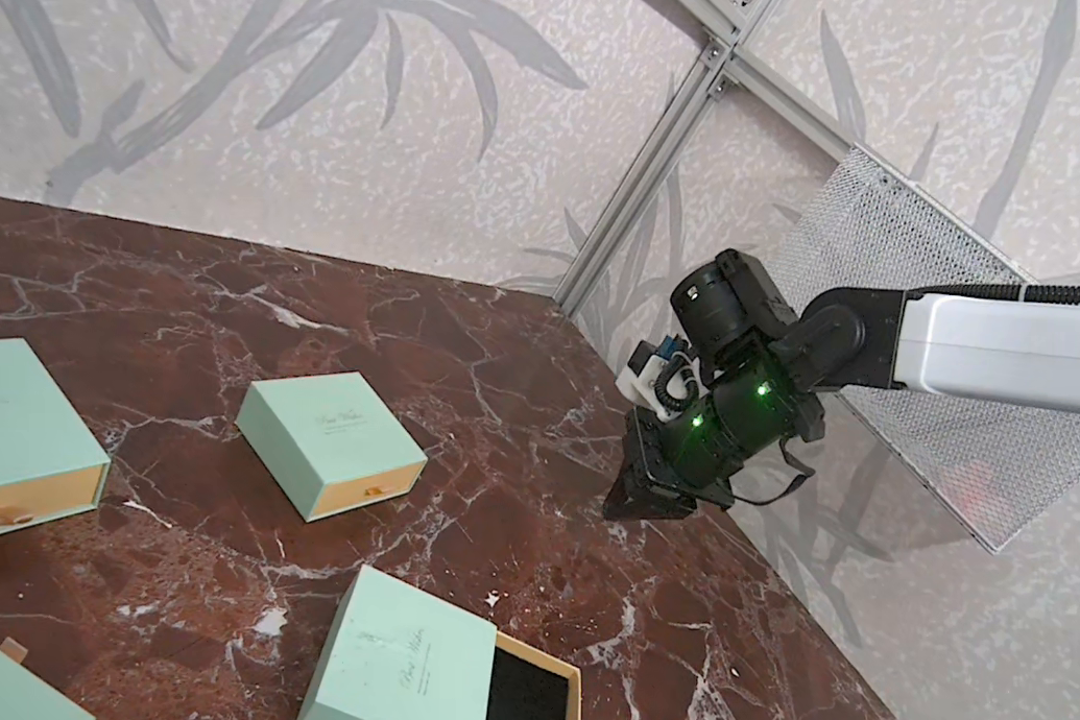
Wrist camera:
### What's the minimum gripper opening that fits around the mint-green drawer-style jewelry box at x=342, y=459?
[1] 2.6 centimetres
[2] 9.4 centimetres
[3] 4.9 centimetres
[2]

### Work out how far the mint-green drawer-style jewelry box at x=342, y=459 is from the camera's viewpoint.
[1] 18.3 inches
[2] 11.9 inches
[1]

